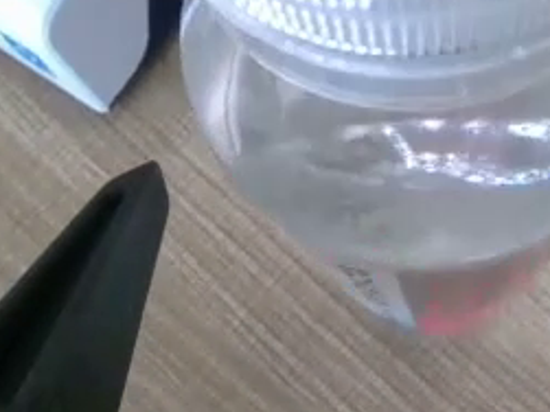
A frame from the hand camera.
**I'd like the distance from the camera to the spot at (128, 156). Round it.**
The camera is separated from the spot at (128, 156) by 26 centimetres.

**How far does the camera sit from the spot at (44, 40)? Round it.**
From the viewpoint of this photo, the spot at (44, 40) is 22 centimetres away.

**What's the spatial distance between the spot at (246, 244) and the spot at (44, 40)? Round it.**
Measured in 3D, the distance from the spot at (246, 244) to the spot at (44, 40) is 9 centimetres.

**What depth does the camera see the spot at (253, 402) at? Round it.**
The camera sees the spot at (253, 402) at a depth of 23 centimetres.

